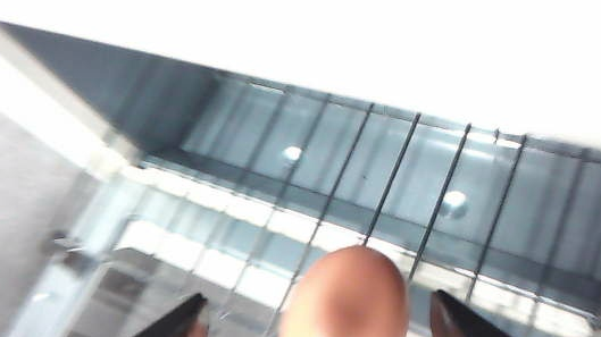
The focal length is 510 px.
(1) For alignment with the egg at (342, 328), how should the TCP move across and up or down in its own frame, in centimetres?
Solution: 0.7 cm to the right; 2.7 cm down
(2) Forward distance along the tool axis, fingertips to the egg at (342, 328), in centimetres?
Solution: Roughly 2.9 cm
